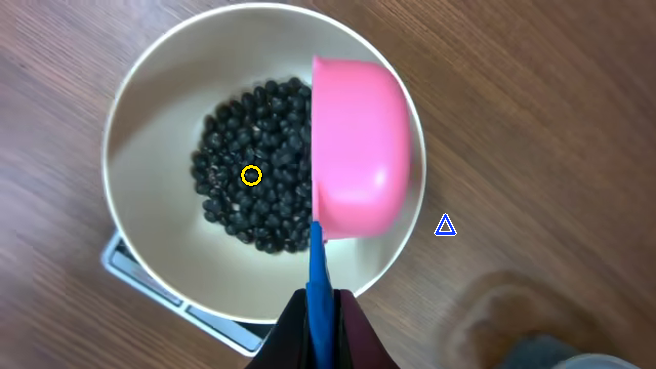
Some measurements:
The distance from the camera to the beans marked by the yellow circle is 8.8 inches.
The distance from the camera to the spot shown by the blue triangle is 11.4 inches.
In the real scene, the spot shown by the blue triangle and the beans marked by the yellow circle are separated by 6.8 inches, point to point.
